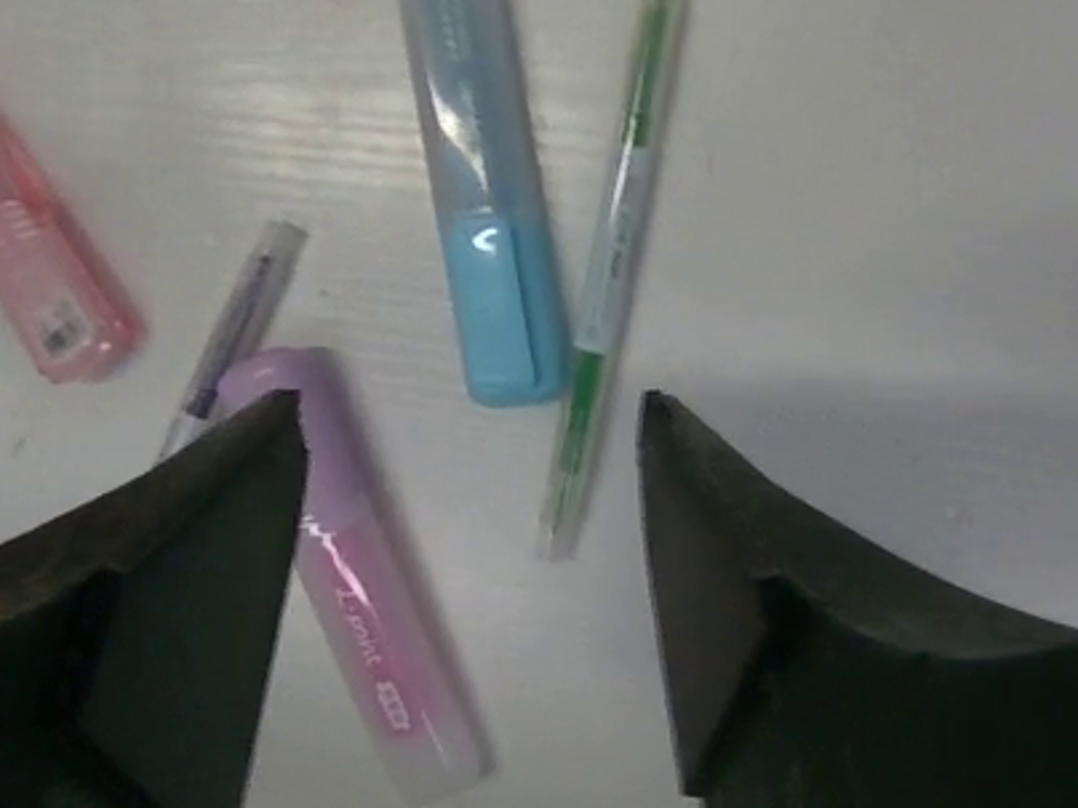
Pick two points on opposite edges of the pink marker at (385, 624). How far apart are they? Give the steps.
Physical size: about 11.9 cm
Edge pixels: (262, 352), (461, 790)
Size in the image = sqrt((461 - 262)^2 + (790 - 352)^2) = 481 px
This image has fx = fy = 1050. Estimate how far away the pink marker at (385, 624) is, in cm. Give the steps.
Depth = focal length * physical size / size in the image = 1050 * 11.9 / 481 = 26.0 cm
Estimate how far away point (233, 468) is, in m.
0.111
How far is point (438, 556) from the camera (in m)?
0.261
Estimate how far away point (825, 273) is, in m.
0.238
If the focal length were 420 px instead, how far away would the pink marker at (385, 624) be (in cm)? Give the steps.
Depth = focal length * physical size / size in the image = 420 * 11.9 / 481 = 10.4 cm
